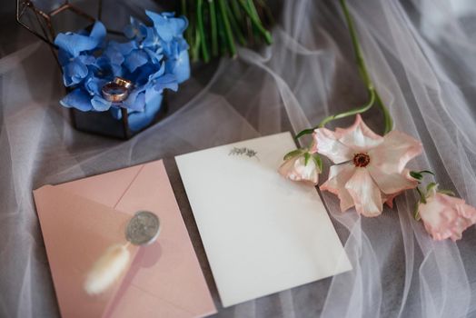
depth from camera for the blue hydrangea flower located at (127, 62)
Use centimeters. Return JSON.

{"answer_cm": 68.7}

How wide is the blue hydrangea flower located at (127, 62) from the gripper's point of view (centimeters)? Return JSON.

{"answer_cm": 11.5}

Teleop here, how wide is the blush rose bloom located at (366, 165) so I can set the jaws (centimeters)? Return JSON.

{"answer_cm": 9.5}

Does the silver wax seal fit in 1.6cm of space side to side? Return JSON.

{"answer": false}

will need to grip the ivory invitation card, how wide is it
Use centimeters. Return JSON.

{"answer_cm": 10.9}

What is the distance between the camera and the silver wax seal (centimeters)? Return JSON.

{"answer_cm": 64.6}

